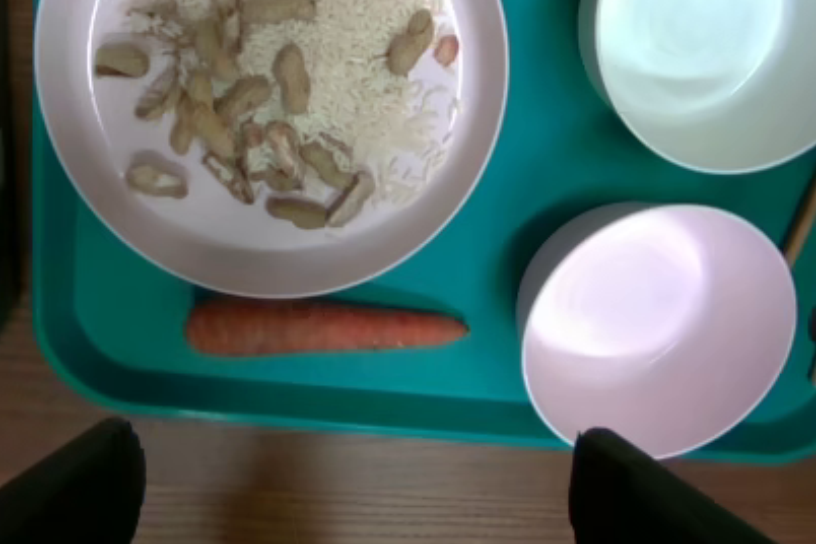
<question>Turning the picture 90 degrees clockwise into portrait, which half would hold the orange carrot, the top or bottom?
A: top
B: bottom</question>
<answer>A</answer>
<question>If the robot grabbed at the view's centre and missed the orange carrot, on which side of the orange carrot did that attempt land, left or right?
A: left
B: right</question>
<answer>B</answer>
